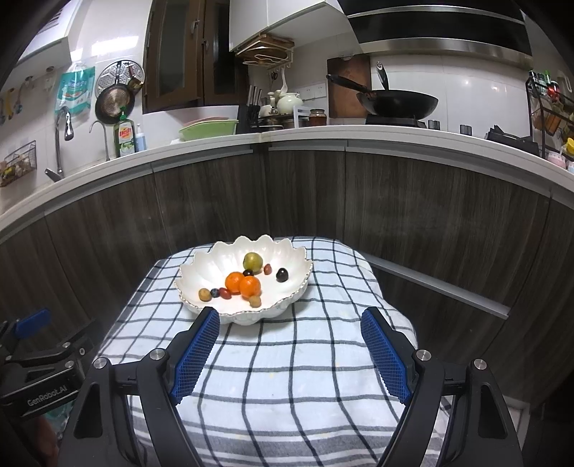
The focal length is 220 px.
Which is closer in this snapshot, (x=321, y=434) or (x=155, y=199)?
(x=321, y=434)

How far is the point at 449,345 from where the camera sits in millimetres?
516

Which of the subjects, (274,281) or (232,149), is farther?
(232,149)

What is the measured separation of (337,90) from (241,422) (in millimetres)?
1388

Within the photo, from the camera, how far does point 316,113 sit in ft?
3.523

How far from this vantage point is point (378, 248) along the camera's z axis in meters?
0.629

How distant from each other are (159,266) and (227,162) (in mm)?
440

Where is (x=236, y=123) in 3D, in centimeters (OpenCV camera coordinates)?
(-28.1, -65.4, 101.4)

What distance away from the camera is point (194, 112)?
3.394 ft

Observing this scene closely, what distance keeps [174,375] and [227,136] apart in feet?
2.568

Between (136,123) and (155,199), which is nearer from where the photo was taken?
(155,199)

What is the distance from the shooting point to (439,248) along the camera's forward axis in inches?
18.98

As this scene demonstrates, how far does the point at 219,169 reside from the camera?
0.731 m

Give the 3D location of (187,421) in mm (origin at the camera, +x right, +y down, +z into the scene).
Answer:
(-135, 230, 199)

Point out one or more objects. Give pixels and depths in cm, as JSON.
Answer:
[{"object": "dark plum", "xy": [282, 274], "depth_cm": 47.7}, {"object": "wok", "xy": [398, 100], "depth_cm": 54.2}, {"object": "white scalloped bowl", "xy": [287, 298], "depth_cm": 33.9}, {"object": "checked cloth", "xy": [287, 377], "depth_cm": 27.8}, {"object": "green fruit", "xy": [253, 261], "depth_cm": 50.1}]

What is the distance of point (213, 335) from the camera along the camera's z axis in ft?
0.339

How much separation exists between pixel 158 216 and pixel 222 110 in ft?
3.034

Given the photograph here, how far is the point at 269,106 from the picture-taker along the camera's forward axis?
118.3 centimetres
